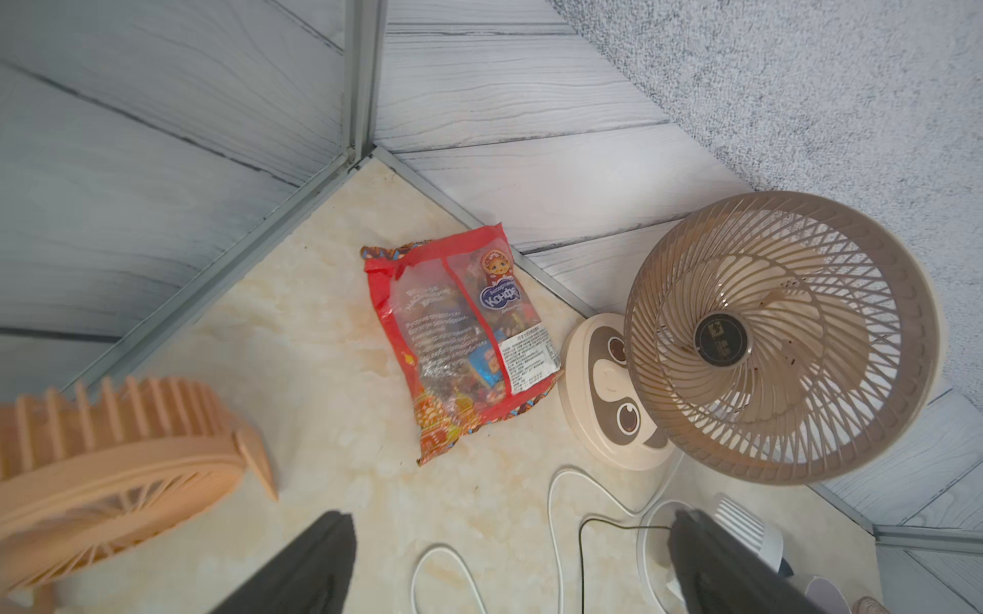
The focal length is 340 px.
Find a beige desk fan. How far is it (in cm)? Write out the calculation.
Position in the image: (786, 329)
Edges: (715, 469), (847, 206)
Apparent span = sqrt((847 - 715)**2 + (469 - 206)**2) = 294 px
Real span ~ 22.8 cm
Depth = focal length * real span / apparent span = 340 * 22.8 / 294 = 26.4 cm
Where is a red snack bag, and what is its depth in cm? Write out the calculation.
Position in the image: (466, 331)
Edges: (440, 239), (491, 422)
Apparent span = sqrt((491 - 440)**2 + (422 - 239)**2) = 190 px
Real span ~ 21.4 cm
Depth = focal length * real span / apparent span = 340 * 21.4 / 190 = 38.3 cm
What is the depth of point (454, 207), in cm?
50.0
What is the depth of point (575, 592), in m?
0.38
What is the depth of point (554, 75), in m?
0.35
